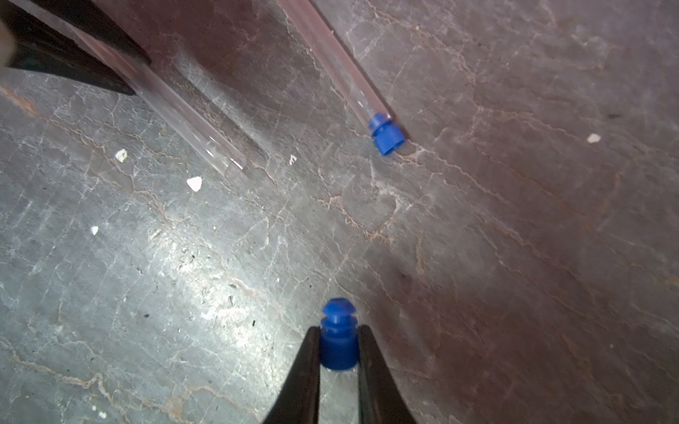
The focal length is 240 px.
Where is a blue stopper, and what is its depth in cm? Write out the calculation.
Pixel: (338, 324)
Edge pixels: (320, 334), (357, 333)
Size in the image = sqrt((357 - 320)^2 + (334 - 333)^2) = 37 px
Real size: about 1.4 cm
Depth = focal length * real size / size in the image = 240 * 1.4 / 37 = 9.1 cm
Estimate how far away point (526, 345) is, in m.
0.14
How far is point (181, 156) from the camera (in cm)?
14.6
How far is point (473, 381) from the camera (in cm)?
13.3
